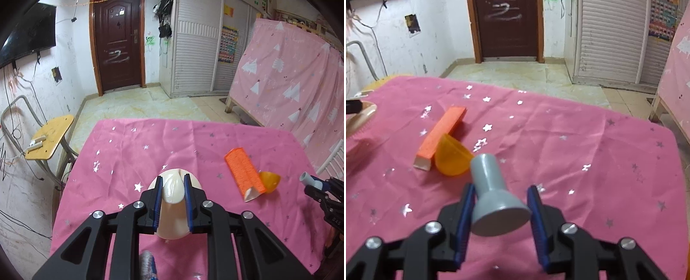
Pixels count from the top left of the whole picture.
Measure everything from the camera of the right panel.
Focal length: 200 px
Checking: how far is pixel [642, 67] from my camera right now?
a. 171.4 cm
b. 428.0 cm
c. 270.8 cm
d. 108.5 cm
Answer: a. 171.4 cm
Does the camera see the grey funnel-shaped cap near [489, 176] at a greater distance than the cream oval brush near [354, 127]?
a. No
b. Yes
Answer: a. No
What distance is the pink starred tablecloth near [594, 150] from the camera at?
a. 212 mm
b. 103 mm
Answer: a. 212 mm
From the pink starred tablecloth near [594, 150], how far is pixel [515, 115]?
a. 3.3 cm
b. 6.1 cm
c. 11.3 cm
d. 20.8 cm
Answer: c. 11.3 cm
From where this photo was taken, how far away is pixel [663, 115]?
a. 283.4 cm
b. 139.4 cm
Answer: b. 139.4 cm
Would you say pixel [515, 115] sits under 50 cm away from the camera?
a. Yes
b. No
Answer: a. Yes
